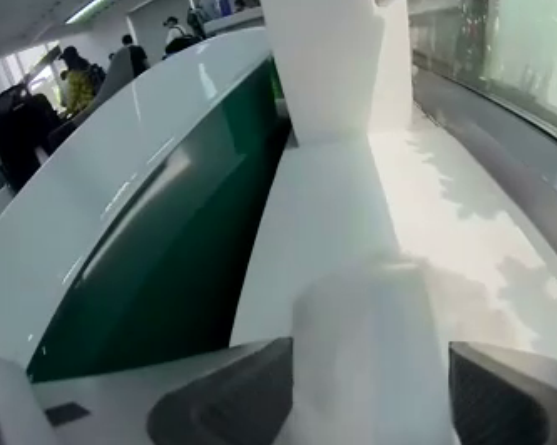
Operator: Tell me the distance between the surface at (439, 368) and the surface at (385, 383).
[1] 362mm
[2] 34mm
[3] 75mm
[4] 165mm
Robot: 2
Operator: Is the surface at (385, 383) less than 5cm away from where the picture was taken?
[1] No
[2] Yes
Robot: 1
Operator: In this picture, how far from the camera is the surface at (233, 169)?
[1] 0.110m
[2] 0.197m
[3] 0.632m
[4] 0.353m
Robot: 4
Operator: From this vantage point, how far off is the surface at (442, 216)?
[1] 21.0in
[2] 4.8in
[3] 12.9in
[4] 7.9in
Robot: 4
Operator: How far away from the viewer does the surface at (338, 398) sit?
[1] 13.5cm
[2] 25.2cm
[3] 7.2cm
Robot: 1
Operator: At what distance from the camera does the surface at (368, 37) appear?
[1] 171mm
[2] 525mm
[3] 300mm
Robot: 3
